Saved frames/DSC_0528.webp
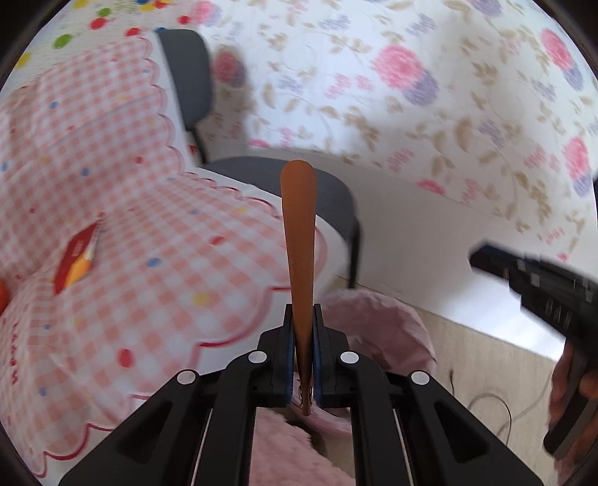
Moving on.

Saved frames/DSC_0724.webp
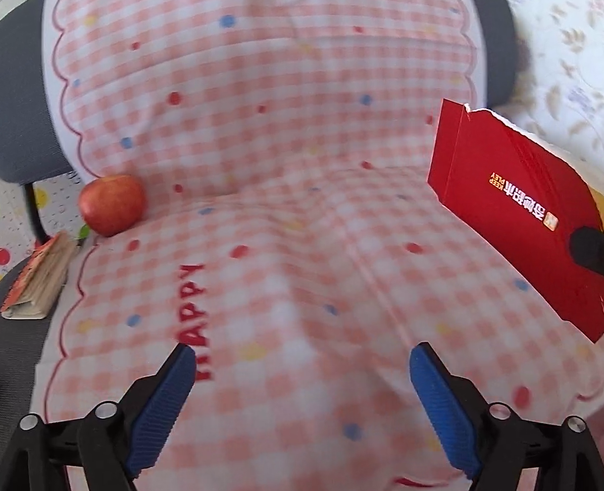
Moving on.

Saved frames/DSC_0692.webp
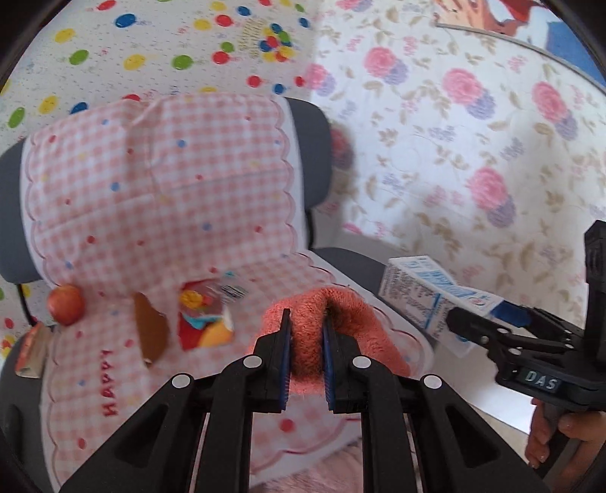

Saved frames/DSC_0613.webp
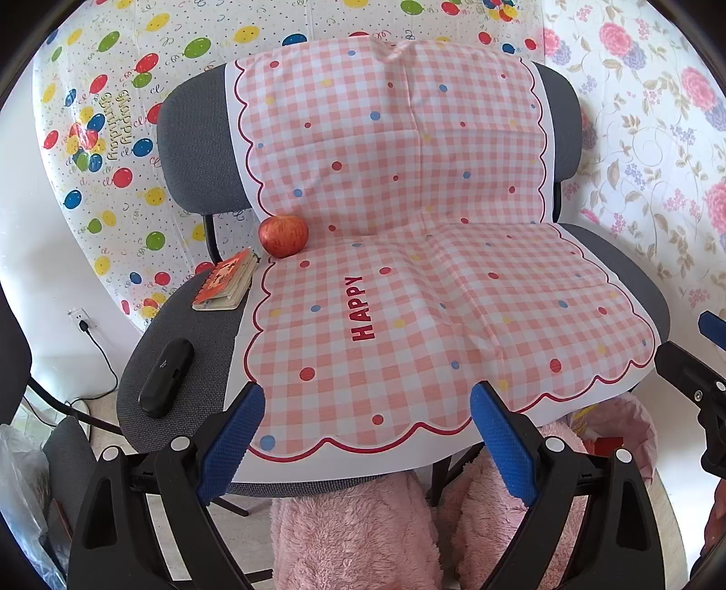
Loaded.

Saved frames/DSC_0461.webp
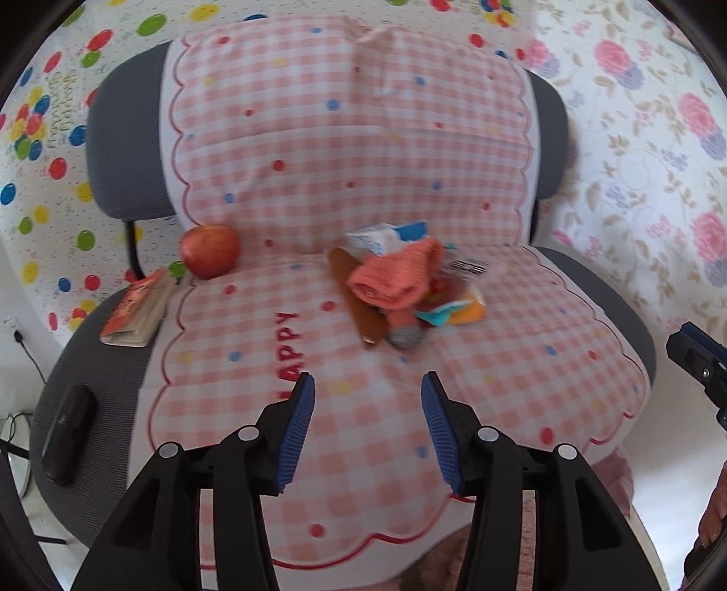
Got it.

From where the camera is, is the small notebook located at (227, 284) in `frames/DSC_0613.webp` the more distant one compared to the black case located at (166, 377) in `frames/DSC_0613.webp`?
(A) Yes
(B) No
(A) Yes

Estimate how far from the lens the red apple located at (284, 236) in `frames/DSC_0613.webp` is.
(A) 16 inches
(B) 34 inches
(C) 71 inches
(A) 16 inches

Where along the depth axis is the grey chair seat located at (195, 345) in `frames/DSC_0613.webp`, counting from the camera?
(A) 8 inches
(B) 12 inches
(B) 12 inches

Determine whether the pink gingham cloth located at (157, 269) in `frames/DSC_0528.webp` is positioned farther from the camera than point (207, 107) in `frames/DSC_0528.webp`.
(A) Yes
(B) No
(B) No

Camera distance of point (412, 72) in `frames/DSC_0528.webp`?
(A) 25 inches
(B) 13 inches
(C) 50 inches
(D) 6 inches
(B) 13 inches

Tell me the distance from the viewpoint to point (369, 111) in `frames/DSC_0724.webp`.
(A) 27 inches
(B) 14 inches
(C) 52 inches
(B) 14 inches

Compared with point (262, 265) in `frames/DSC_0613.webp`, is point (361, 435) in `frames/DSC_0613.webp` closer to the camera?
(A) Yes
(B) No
(A) Yes

